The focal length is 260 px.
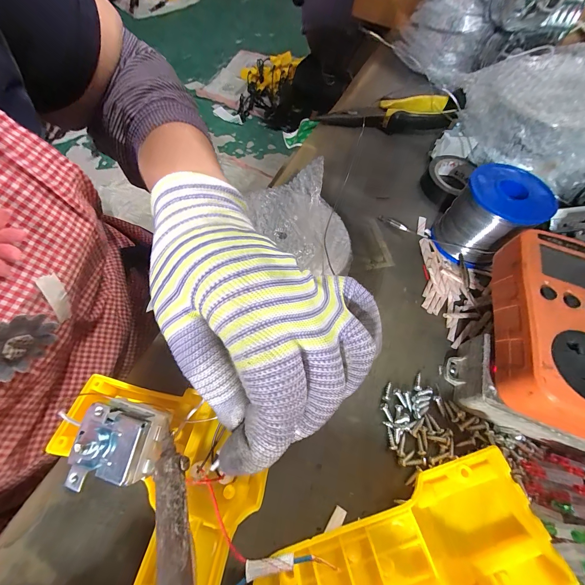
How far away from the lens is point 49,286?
5.91 inches

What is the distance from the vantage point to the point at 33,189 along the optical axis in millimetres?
143

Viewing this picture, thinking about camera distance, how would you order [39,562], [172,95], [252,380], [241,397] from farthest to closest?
[172,95], [39,562], [241,397], [252,380]

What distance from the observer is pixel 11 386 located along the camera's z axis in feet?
0.47

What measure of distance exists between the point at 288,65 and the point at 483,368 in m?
1.80

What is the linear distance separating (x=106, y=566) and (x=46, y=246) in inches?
7.04

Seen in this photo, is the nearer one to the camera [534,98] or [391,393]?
[391,393]

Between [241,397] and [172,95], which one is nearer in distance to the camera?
[241,397]

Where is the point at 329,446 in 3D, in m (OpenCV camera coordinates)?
(0.025, 0.104, 0.177)

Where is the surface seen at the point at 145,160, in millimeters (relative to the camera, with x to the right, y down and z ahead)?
(-108, -97, 193)

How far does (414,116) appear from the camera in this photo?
33.5cm

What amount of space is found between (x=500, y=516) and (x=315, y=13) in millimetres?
1281

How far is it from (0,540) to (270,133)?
173.6 centimetres

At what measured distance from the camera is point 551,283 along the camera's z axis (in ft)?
0.55

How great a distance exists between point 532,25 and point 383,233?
12.29 inches

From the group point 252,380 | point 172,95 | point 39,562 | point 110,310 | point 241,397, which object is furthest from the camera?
point 110,310

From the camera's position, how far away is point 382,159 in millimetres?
322

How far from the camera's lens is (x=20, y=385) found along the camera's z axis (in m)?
0.15

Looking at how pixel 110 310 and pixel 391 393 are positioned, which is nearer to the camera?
pixel 391 393

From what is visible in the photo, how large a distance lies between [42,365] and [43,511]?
8.2 cm

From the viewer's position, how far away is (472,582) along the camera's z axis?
136mm

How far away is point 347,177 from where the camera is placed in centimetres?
30.1

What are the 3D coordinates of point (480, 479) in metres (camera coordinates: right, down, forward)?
(0.112, 0.112, 0.157)
